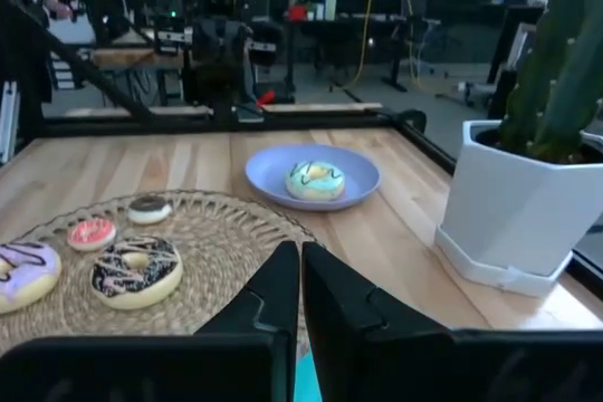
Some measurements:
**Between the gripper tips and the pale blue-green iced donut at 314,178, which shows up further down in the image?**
the gripper tips

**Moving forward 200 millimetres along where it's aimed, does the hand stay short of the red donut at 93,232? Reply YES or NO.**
YES

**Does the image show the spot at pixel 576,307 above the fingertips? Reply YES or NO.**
NO

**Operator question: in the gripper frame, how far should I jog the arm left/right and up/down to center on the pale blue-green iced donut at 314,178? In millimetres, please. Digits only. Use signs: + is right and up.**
(47, -93)

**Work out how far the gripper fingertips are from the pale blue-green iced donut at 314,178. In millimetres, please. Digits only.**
395

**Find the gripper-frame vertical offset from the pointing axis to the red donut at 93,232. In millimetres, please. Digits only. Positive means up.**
-118

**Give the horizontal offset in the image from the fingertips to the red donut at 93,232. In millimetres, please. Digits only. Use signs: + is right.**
-206

